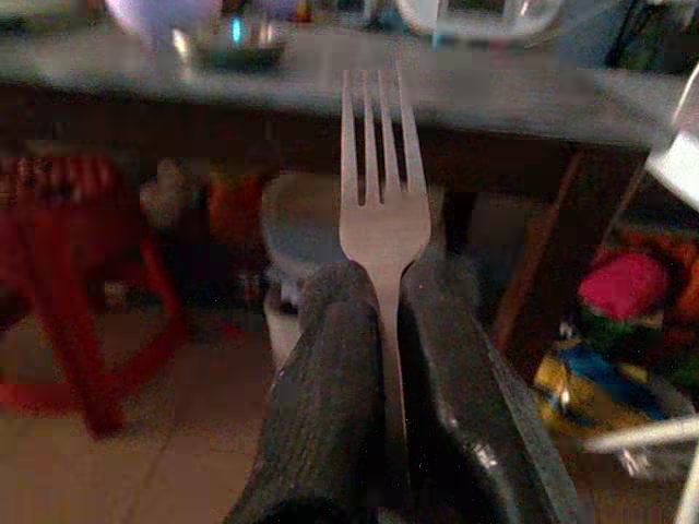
What's the z-distance of the fork at (381, 209) from the camera?
11.2 centimeters
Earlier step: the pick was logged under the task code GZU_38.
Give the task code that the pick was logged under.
GZU_38
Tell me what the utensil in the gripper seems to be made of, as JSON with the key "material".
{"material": "metal"}
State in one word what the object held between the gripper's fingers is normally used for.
Eating
Not the pixel distance, the real one: how far is the fork at (381, 209) from point (27, 22)?
65.3 centimeters
In three-dimensional space, how far apart are point (510, 305) and point (555, 132)?
23.9 centimeters
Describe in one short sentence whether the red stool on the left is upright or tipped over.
The red stool is upright.
